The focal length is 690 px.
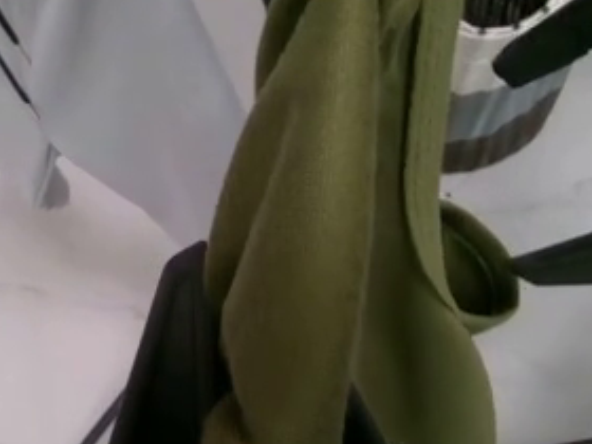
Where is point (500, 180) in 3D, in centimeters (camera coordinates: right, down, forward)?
(32.7, -6.3, 122.9)

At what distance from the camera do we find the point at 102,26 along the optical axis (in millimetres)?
487

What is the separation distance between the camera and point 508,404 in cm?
104.1

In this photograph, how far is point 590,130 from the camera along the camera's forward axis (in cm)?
125.4

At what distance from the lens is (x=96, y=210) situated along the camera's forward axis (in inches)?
51.63

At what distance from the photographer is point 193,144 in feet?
1.990

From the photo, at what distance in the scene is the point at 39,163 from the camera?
60.6 centimetres

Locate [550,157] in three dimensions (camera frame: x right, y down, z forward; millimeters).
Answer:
(407, -101, 1240)

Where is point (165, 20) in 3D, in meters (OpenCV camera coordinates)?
(-0.092, -0.142, 0.492)

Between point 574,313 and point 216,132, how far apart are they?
0.723m

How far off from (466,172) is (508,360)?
13.05 inches

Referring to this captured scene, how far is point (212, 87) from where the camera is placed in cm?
55.6

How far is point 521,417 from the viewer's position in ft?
3.395

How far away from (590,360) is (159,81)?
80.1cm

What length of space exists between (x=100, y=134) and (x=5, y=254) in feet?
2.715

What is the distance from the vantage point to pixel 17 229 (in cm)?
131.8
